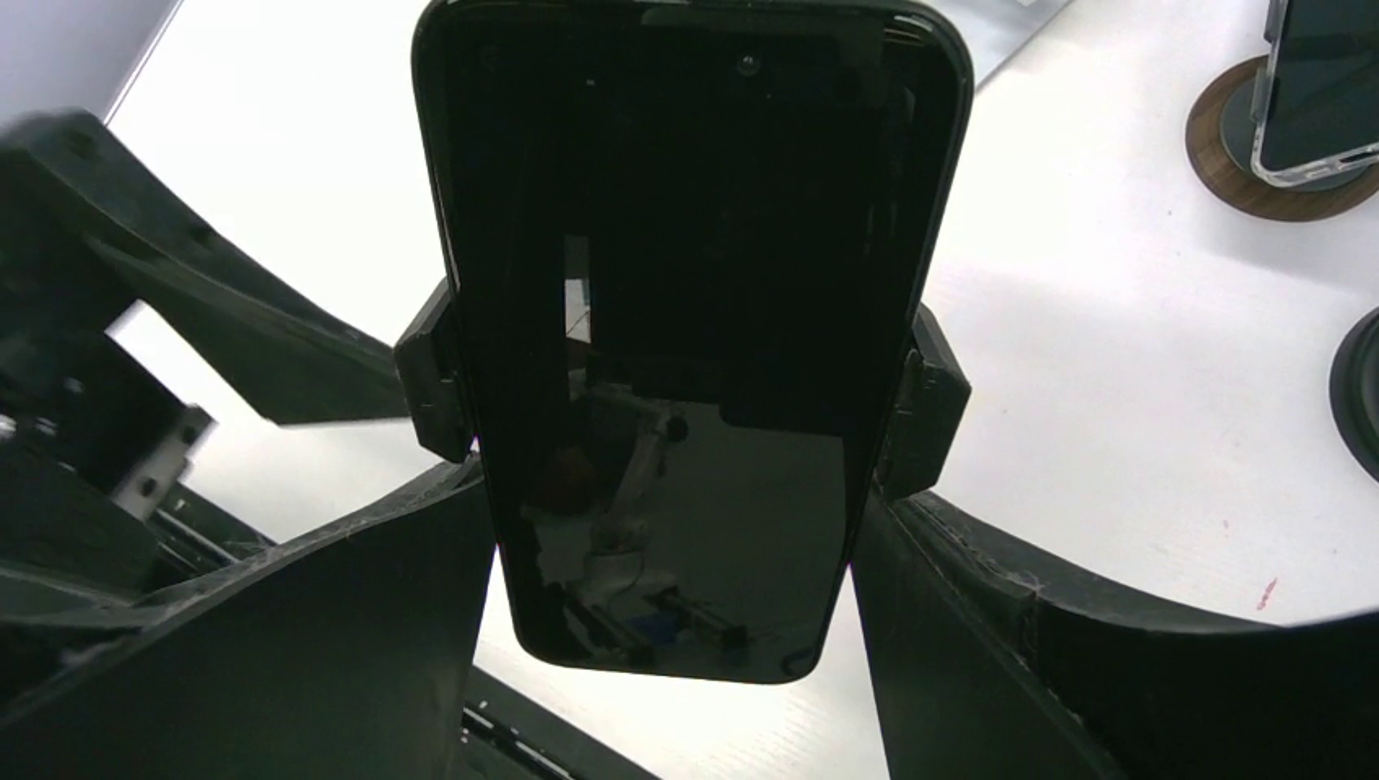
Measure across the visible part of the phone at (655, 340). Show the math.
True size ≈ 7.0 cm
Edge pixels: (460, 339), (906, 342)
Size in pixels = √((906 − 460)² + (342 − 339)²) = 446 px
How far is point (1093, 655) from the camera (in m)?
0.06
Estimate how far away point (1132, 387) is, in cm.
35.5
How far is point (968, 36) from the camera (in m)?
0.41
